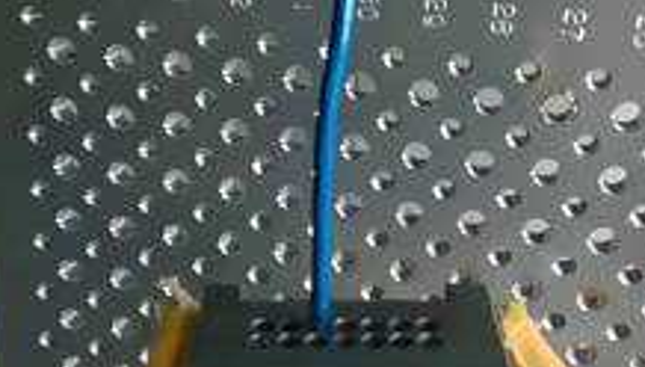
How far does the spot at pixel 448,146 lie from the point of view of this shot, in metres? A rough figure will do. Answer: 0.28 metres
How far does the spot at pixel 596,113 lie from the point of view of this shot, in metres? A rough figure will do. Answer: 0.26 metres
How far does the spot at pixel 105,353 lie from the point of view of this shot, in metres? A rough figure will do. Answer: 0.33 metres
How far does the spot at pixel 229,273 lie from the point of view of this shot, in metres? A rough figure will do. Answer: 0.31 metres
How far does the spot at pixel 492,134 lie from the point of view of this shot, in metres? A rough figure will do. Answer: 0.27 metres
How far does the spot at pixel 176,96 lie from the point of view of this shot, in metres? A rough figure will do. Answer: 0.29 metres
